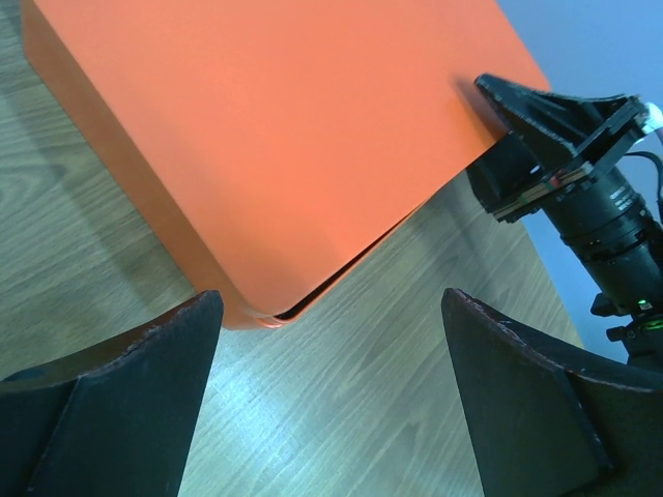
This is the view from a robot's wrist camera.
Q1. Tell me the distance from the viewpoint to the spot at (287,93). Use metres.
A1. roughly 0.208 m

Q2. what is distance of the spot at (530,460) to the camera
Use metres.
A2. roughly 0.083 m

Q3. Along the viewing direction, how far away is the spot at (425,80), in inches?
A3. roughly 10.5 in

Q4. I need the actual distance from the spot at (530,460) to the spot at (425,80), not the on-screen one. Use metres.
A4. roughly 0.242 m

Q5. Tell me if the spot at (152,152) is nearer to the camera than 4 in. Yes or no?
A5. no

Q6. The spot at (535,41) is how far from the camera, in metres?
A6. roughly 0.425 m

